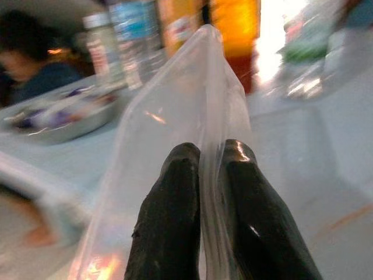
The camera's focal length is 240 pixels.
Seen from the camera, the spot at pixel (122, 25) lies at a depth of forty-one centimetres.
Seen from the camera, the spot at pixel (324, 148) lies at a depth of twenty-two centimetres.
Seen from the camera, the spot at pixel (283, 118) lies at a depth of twenty-nine centimetres.
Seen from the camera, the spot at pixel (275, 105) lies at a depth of thirty-two centimetres.
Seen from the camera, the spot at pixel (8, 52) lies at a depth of eighty-five centimetres.
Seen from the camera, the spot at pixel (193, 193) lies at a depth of six centimetres.
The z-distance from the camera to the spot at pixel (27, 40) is eighty-six centimetres.
